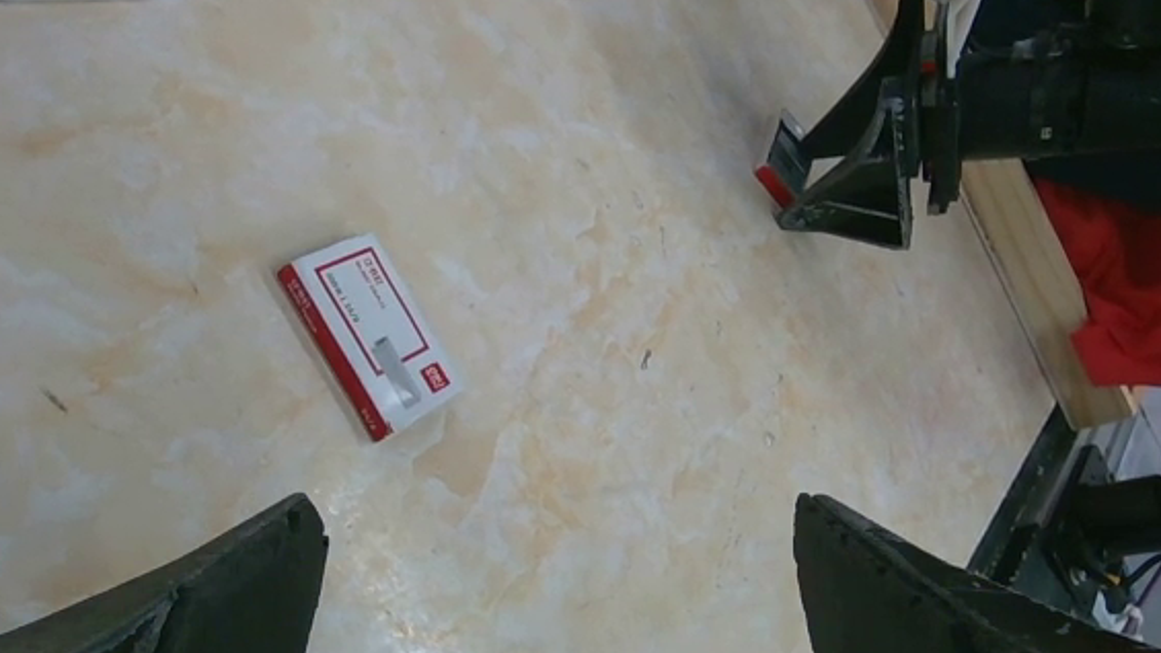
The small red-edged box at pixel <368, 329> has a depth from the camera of 28.2cm.
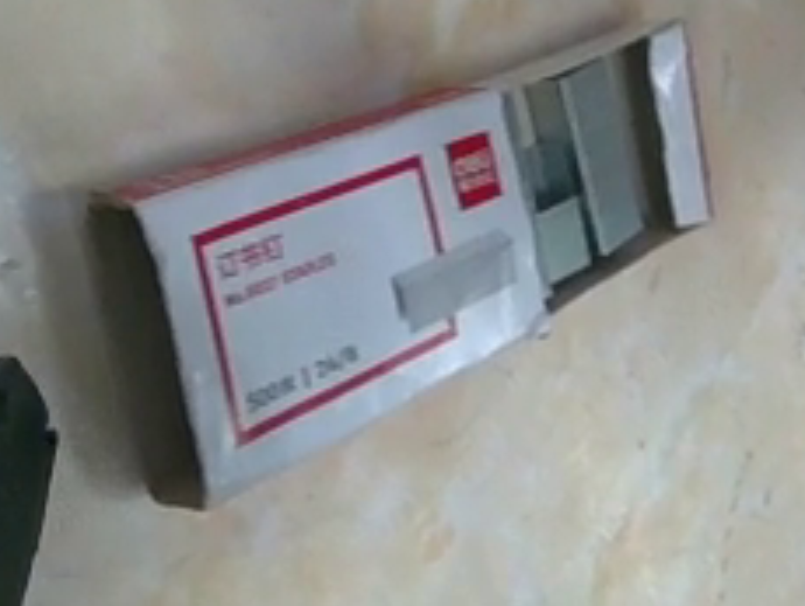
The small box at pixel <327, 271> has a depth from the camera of 17.8cm.
